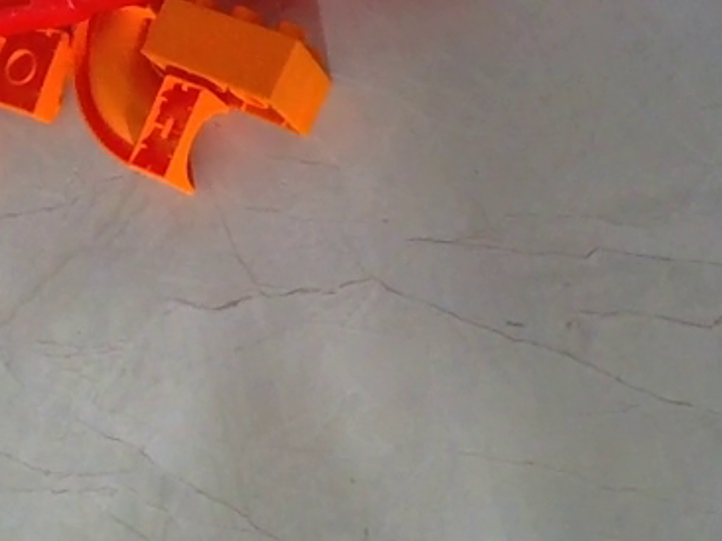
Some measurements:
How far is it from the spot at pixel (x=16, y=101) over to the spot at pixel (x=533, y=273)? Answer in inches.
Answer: 7.2 inches
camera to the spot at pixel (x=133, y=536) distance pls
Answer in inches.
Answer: 9.4 inches
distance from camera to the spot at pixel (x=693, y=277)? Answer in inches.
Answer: 8.4 inches
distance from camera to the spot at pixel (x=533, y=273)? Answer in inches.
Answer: 8.8 inches
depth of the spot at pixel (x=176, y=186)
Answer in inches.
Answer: 9.6 inches
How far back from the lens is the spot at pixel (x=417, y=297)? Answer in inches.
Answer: 9.0 inches
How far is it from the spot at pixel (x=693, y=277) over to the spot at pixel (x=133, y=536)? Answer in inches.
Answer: 7.1 inches
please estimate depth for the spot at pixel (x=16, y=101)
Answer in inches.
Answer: 10.3 inches
